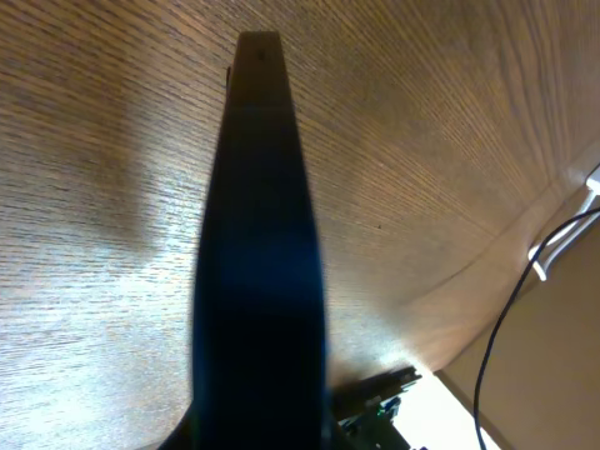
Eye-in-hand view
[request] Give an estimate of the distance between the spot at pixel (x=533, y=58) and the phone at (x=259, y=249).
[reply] About 249 mm apart.
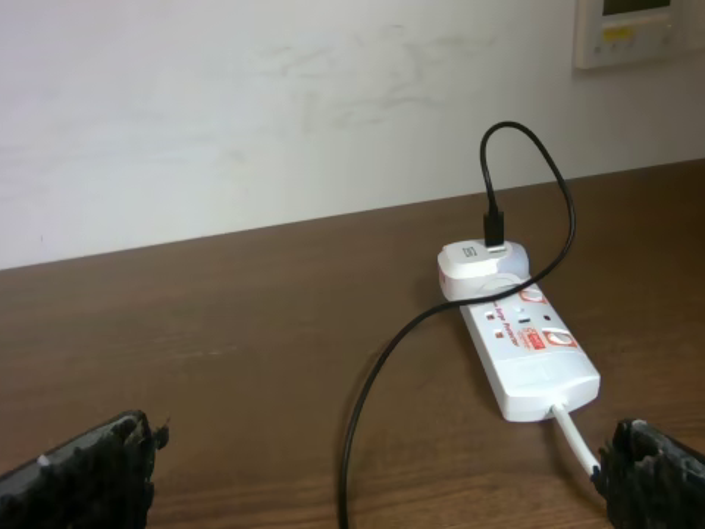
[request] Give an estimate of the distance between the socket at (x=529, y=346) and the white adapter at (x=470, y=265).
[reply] About 77 mm apart.
